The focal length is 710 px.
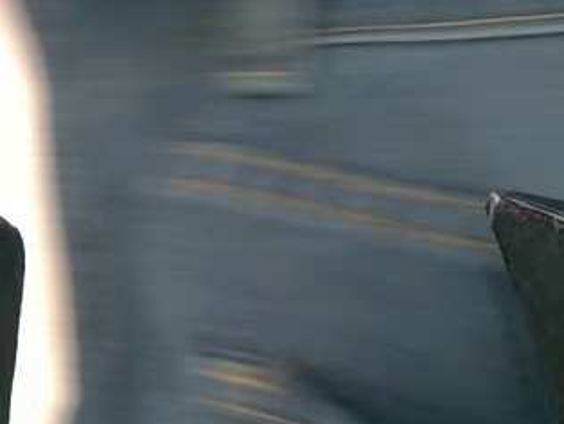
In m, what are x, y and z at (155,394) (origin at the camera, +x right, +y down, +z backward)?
(-0.030, 0.042, -0.163)

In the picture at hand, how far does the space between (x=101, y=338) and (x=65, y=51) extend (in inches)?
3.40

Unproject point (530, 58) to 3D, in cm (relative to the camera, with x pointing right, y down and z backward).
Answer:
(4.8, -3.0, -14.3)

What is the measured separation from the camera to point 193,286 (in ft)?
0.540

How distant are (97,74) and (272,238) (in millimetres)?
75

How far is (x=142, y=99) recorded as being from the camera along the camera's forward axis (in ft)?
0.603

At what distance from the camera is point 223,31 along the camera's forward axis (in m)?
0.176

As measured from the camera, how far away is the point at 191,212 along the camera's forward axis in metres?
0.169

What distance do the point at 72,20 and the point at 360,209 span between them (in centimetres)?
10.9

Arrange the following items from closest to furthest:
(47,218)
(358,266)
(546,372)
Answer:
(546,372) < (358,266) < (47,218)

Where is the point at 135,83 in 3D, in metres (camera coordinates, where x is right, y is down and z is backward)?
(-0.040, -0.035, -0.187)

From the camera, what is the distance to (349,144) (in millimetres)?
155

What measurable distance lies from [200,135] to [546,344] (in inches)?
4.05

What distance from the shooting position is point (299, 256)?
0.155 m

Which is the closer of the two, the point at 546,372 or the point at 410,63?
the point at 546,372

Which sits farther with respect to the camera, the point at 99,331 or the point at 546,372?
the point at 99,331

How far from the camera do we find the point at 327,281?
0.494 ft

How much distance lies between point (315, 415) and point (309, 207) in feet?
0.143

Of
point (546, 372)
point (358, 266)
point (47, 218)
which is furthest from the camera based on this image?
point (47, 218)

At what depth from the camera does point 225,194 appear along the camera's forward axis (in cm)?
16.6

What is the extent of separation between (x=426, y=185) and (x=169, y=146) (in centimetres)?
6.6

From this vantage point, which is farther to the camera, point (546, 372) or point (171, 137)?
point (171, 137)

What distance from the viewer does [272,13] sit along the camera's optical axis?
0.170 m
